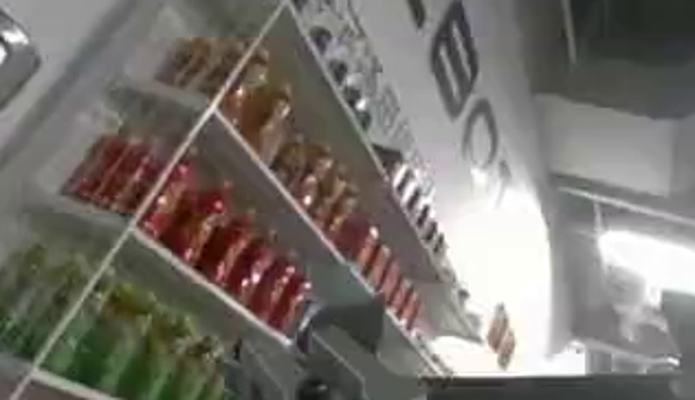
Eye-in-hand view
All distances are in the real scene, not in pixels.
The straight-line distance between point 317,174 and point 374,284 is 0.67 meters.
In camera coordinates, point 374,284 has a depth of 2.81 meters.
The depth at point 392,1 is 2.89 meters.
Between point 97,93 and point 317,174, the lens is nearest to point 97,93.
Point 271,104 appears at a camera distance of 1.98 meters.
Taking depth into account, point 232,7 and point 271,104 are 0.27 meters apart.
